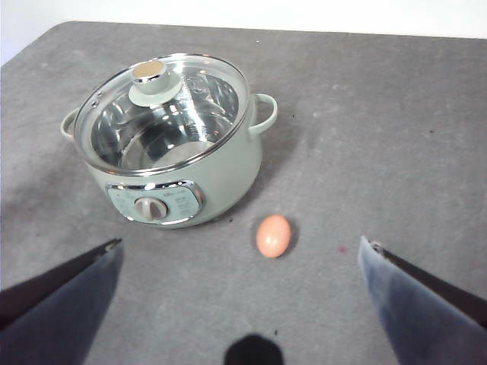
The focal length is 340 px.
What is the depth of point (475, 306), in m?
0.086
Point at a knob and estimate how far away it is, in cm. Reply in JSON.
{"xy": [151, 208], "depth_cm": 40.9}
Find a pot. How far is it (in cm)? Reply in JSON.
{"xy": [166, 136], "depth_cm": 55.1}
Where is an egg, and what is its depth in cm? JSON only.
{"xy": [272, 237], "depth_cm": 42.6}
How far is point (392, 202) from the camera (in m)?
0.471
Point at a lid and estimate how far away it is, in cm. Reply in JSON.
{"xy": [170, 109], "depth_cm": 52.9}
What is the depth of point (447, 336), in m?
0.088
